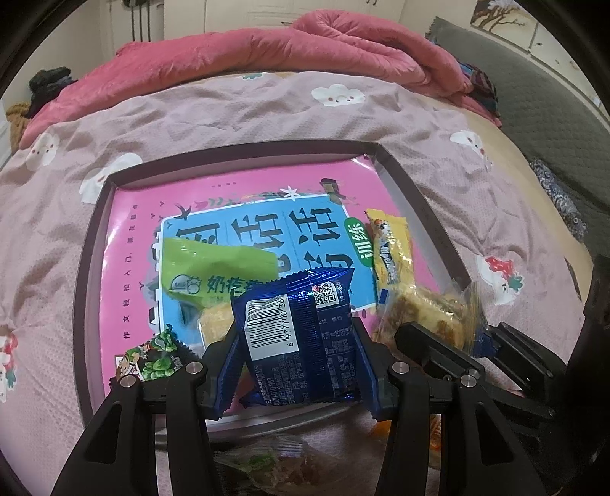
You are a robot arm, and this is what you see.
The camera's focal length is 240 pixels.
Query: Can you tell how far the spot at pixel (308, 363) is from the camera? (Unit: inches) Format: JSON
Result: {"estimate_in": 3.9}
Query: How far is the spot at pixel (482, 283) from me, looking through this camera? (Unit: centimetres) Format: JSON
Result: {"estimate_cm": 19.5}
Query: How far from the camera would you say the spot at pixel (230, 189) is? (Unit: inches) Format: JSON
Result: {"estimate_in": 8.3}
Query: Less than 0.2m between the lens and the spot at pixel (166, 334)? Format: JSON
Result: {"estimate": true}
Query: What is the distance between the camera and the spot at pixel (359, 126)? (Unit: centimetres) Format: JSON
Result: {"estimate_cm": 27.3}
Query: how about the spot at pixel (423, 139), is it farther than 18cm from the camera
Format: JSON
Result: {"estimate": true}
